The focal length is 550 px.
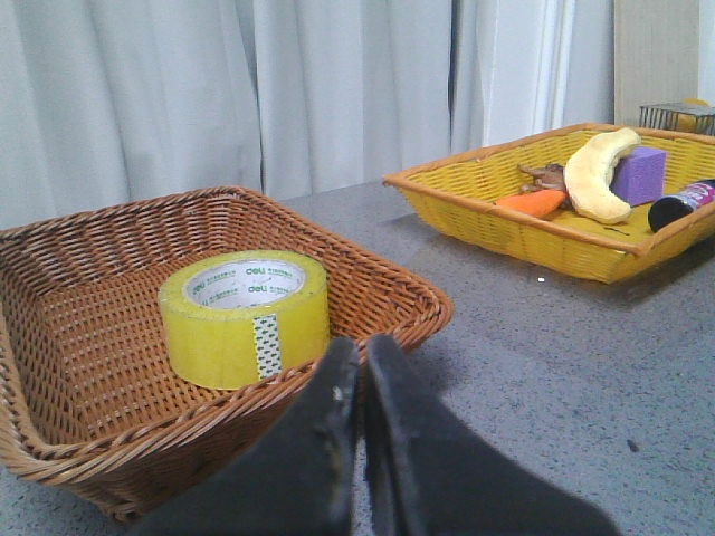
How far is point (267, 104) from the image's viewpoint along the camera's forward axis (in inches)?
27.17

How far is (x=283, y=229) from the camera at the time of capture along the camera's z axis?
1.598ft

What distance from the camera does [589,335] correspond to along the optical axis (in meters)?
0.418

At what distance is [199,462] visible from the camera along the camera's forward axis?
10.32 inches

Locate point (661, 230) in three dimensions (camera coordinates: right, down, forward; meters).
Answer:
(0.239, -0.012, 0.437)

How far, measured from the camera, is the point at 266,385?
0.262m

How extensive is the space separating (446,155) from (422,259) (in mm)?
404

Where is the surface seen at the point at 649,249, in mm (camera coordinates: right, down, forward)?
(219, 3, 418)

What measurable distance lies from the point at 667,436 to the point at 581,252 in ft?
0.556

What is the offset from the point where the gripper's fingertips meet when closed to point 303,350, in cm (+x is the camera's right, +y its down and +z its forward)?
(-3.4, 3.3, 23.1)

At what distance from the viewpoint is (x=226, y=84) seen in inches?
25.34

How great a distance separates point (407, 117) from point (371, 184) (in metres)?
0.123

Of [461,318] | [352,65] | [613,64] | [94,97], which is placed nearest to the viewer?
[461,318]

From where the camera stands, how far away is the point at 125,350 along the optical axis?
1.285 ft

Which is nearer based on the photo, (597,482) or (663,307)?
(597,482)

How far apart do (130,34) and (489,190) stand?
1.487 feet

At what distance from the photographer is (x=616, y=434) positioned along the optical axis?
0.320 metres

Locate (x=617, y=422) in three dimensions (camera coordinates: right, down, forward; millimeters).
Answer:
(154, 105, 330)

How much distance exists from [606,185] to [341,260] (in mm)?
364

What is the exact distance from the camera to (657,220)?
0.572 metres

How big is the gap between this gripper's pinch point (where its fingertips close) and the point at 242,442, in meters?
0.179

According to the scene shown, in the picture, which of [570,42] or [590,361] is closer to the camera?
[590,361]

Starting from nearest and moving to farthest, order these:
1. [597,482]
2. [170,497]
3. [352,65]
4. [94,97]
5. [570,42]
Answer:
1. [170,497]
2. [597,482]
3. [94,97]
4. [352,65]
5. [570,42]

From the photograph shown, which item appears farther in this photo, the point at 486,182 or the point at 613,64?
the point at 613,64

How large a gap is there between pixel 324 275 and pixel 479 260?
8.76 inches

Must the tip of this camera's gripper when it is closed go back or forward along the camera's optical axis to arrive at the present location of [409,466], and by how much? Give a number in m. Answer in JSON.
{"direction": "back", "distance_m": 0.050}

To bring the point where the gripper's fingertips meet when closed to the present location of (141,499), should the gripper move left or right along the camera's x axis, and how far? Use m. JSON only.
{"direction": "left", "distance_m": 0.099}
